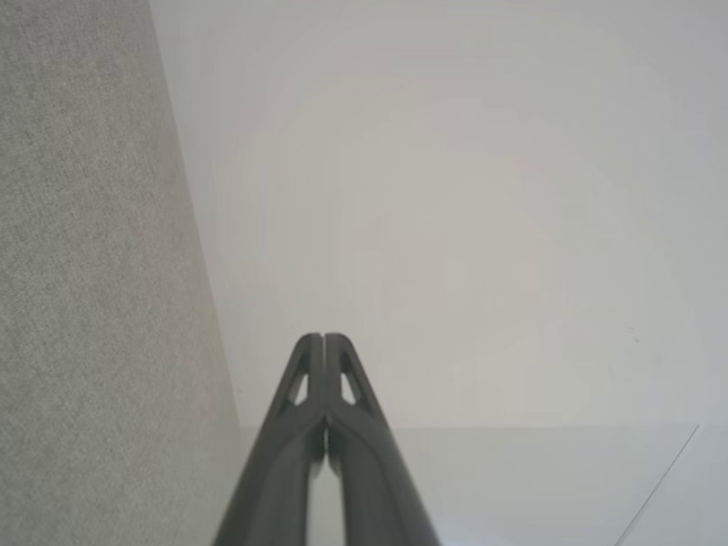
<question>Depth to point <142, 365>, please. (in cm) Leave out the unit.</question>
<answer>26.9</answer>
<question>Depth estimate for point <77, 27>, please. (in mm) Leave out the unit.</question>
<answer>207</answer>
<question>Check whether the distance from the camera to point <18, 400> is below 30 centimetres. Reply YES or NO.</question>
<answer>YES</answer>
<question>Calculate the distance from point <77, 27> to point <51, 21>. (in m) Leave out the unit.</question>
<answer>0.023</answer>
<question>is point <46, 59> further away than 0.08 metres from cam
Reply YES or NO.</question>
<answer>YES</answer>
